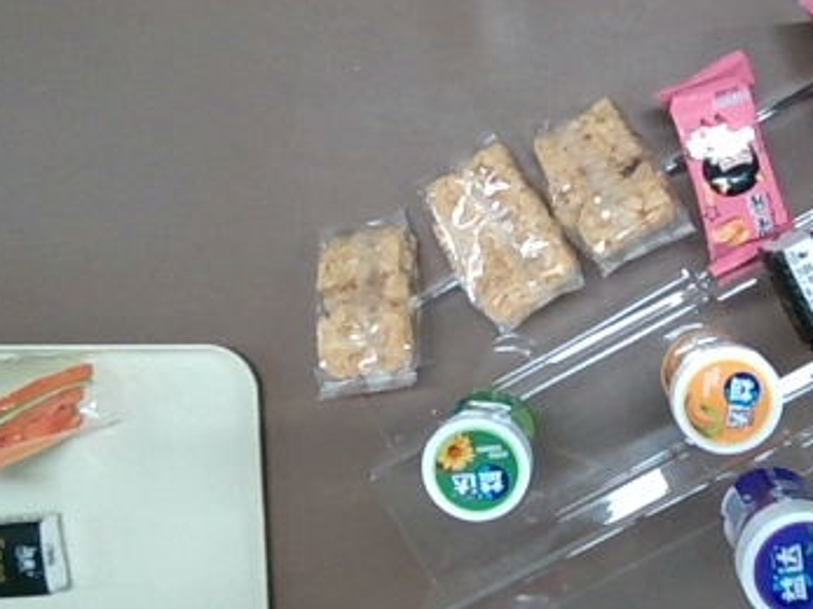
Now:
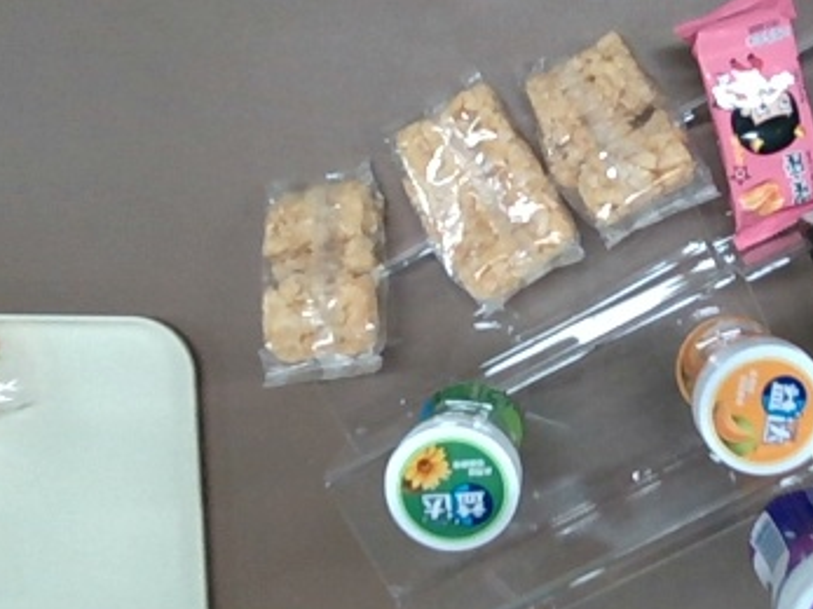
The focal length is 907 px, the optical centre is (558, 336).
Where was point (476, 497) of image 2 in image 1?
[496, 476]
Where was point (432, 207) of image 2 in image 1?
[457, 247]
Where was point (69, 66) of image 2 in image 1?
[155, 138]
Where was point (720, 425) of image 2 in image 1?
[691, 413]
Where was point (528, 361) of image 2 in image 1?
[539, 373]
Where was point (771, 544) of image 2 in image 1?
[736, 510]
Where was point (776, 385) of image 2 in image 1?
[735, 379]
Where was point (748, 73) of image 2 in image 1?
[715, 129]
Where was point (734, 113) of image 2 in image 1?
[705, 163]
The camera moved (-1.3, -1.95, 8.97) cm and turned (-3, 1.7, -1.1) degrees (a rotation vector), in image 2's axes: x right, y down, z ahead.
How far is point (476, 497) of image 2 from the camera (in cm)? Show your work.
Match in image 1: (496, 476)
Lens distortion: small
Without the rotation = (496, 476) rotated by (3, -1.7, 1.1) degrees = (467, 427)
Parallax in y = 427 − 497 = -70 px
Pixels from centre = 427 − 336 = 91 px
Depth = (focal length × move down − pixels from centre × move ahead) ÷ parallax = (907 × (-1.95) − 91 × 8.97) ÷ (-70) = (-1768.65 − 816.27) ÷ (-70) = -2584.92 ÷ (-70) = 36.9 cm
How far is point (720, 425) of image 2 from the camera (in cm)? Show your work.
Match in image 1: (691, 413)
Lens distortion: small
Without the rotation = (691, 413) rotated by (3, -1.7, 1.1) degrees = (662, 367)
Parallax in x = 662 − 720 = -58 px
Pixels from centre = 662 − 558 = 104 px
Depth = (focal length × move right − pixels from centre × move ahead) ÷ parallax = (907 × (-1.3) − 104 × 8.97) ÷ (-58) = (-1179.1 − 932.88) ÷ (-58) = -2111.98 ÷ (-58) = 36.4 cm
